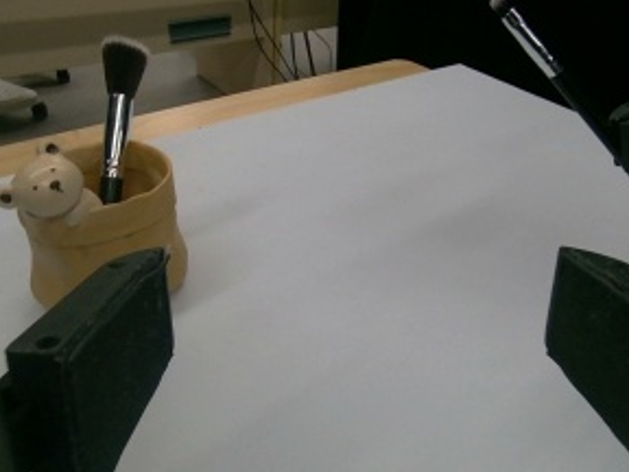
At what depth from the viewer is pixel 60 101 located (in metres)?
1.817

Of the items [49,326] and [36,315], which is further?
[36,315]

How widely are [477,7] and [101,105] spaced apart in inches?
54.02

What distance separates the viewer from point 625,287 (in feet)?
0.252

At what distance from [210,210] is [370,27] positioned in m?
1.302

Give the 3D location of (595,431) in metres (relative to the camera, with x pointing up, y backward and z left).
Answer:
(-0.097, -0.234, -0.140)

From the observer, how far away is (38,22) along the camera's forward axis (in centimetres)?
121.4

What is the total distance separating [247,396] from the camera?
9.27 inches

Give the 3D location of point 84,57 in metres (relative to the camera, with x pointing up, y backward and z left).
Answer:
(0.500, -1.329, 0.648)

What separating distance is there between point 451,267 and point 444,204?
78mm

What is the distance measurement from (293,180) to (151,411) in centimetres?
22.4

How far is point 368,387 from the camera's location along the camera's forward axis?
0.244 meters

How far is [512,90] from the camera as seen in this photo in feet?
1.968

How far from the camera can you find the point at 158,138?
17.19 inches

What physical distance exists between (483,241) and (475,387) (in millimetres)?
133

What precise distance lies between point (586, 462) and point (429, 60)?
4.735ft

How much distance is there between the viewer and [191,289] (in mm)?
291

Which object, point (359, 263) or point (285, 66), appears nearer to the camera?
point (359, 263)

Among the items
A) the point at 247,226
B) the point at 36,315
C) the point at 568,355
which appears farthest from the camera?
the point at 247,226

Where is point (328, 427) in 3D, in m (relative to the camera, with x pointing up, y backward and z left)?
(-0.092, -0.226, -0.007)

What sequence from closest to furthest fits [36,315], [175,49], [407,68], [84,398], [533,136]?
[84,398], [36,315], [533,136], [407,68], [175,49]

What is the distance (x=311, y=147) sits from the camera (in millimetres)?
444

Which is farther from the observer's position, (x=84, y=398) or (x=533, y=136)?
(x=533, y=136)
